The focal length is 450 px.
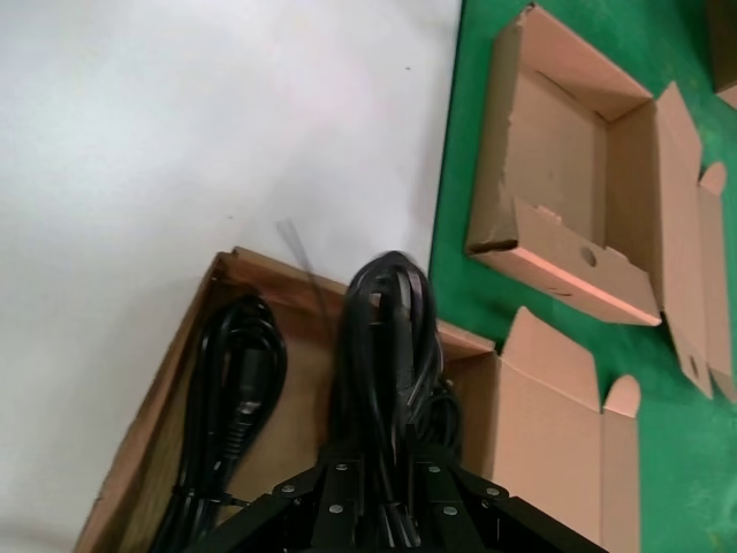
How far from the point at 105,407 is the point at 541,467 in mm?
286

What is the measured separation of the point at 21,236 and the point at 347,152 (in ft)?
0.707

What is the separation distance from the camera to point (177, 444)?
0.806 ft

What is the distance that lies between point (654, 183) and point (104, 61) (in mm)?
472

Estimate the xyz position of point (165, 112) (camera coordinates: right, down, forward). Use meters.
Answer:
(-0.133, -0.108, 0.291)

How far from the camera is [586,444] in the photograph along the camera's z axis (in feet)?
1.217

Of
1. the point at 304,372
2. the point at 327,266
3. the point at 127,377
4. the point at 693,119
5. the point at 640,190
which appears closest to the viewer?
the point at 127,377

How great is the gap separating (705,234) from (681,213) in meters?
0.105

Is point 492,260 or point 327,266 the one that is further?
point 492,260

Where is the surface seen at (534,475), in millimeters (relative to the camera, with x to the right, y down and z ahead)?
(115, 138, 315)

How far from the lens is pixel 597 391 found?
0.397 meters

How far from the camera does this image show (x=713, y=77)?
672mm

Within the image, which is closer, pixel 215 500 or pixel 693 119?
pixel 215 500

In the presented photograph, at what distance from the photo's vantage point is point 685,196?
50.7 cm

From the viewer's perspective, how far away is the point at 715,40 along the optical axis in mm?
688

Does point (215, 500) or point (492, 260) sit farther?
point (492, 260)

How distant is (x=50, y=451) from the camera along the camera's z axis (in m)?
0.225

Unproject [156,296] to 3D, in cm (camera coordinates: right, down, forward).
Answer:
(-12.6, 1.1, 26.4)

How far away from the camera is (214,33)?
318 mm

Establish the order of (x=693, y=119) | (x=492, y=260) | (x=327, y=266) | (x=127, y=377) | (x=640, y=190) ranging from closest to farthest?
(x=127, y=377), (x=327, y=266), (x=492, y=260), (x=640, y=190), (x=693, y=119)

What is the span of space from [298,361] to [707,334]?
0.472 metres

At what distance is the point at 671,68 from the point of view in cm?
62.0

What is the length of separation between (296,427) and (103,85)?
0.242 metres
